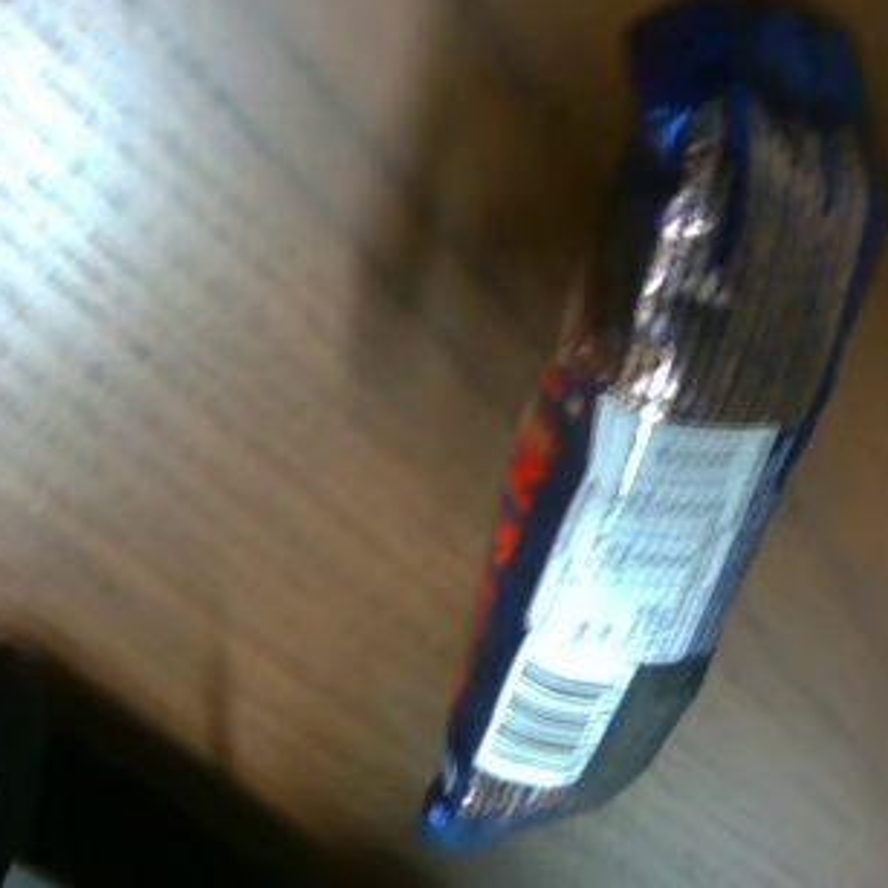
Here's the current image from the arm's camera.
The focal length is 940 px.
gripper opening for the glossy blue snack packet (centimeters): 3.6
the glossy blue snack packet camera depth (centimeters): 11.4
